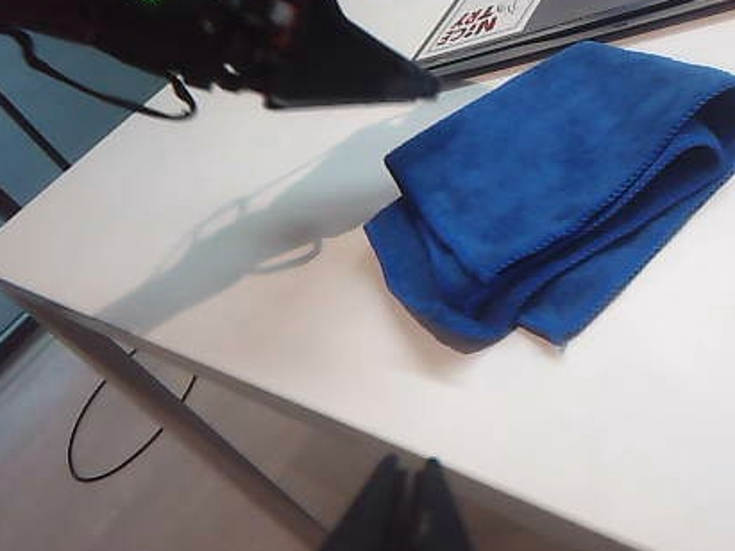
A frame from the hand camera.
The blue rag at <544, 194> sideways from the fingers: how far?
2.8 cm right
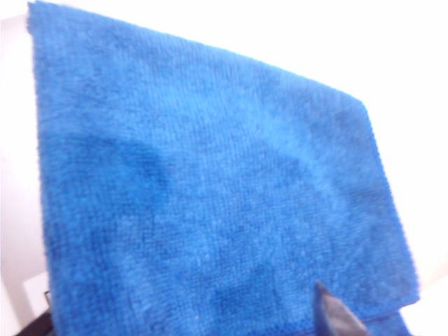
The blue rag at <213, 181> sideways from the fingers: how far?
0.2 cm right
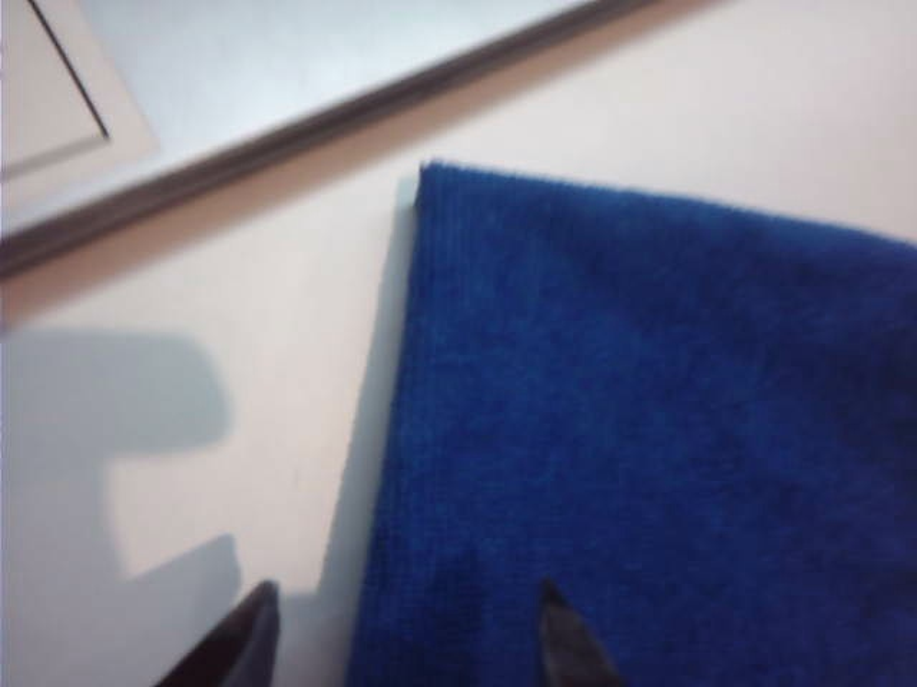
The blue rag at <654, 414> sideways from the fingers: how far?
5.3 cm right
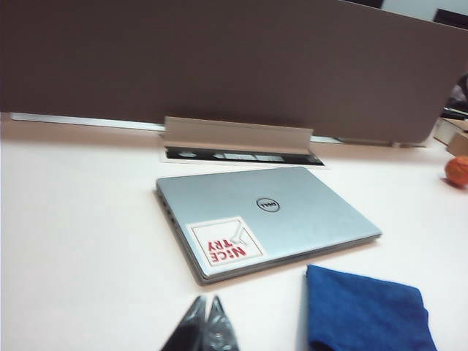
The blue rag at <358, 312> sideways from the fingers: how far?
15.1 cm right
